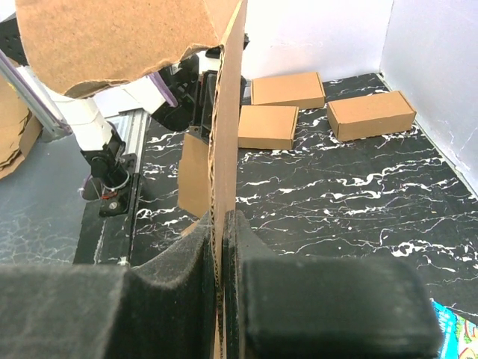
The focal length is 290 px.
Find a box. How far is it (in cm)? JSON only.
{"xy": [382, 114], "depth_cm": 69.0}
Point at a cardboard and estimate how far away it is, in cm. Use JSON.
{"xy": [266, 126], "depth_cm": 75.1}
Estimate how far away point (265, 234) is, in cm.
58.8
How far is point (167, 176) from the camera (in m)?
0.74
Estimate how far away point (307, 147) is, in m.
0.73
